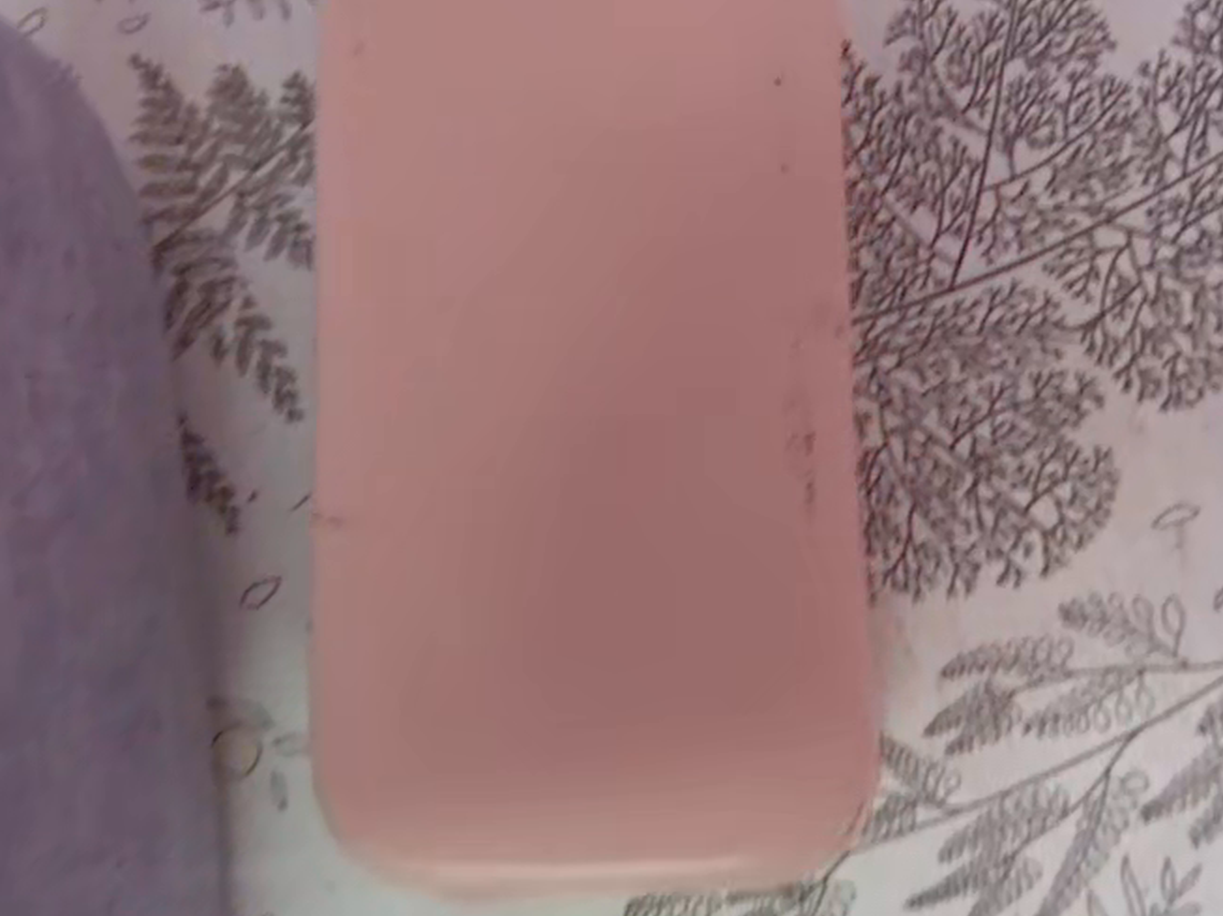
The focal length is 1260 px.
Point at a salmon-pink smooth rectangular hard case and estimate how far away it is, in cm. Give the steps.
Pixel: (592, 634)
Opposite edges: (320, 235), (844, 209)
Size in the image = √((844 − 320)² + (235 − 209)²) = 525 px
Actual size ≈ 6.6 cm
Distance = focal length × actual size ÷ size in the image = 1260 × 6.6 ÷ 525 = 15.8 cm
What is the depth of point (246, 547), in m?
0.188
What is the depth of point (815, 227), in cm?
15.6
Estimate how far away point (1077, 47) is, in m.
0.197
